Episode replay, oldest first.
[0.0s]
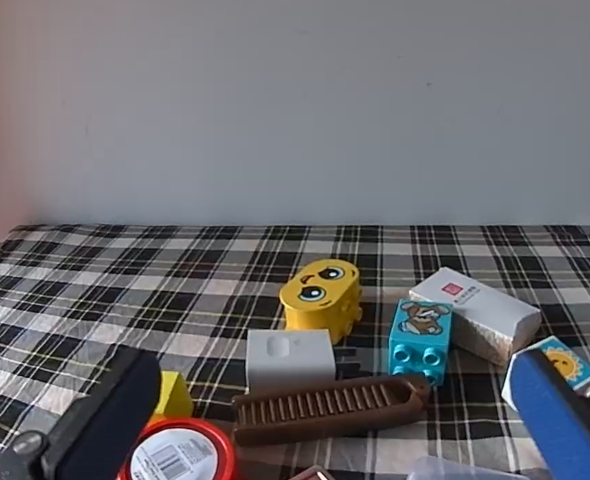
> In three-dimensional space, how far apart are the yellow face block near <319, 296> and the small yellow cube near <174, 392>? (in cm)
Approximately 10.6cm.
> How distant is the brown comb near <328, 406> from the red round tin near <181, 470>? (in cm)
Approximately 8.0cm.
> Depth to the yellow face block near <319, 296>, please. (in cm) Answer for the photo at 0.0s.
Approximately 25.8cm.
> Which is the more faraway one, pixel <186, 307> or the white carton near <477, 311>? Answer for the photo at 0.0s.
Pixel <186, 307>.
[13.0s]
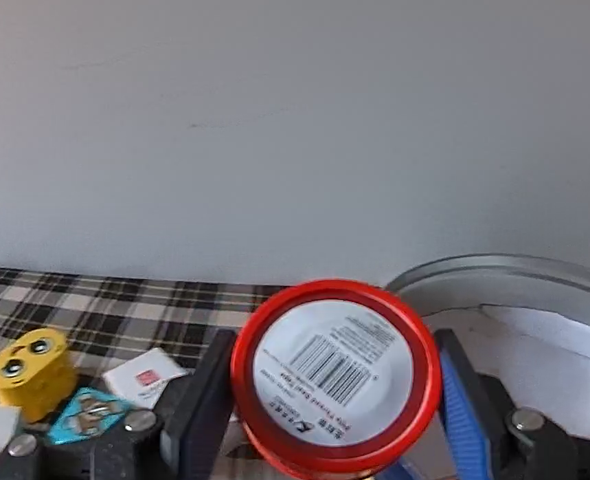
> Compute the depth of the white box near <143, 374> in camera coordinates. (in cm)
Approximately 23.2cm.
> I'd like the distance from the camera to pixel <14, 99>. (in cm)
Approximately 31.0cm.
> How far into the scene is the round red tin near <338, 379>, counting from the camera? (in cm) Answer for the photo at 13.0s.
Approximately 10.1cm.
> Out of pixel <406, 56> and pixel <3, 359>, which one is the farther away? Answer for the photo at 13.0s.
Pixel <406, 56>.
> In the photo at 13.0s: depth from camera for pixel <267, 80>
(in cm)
Approximately 31.4cm.
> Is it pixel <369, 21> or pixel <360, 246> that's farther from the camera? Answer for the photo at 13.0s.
Pixel <360, 246>.
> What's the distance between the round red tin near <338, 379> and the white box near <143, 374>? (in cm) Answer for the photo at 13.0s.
Approximately 17.2cm.
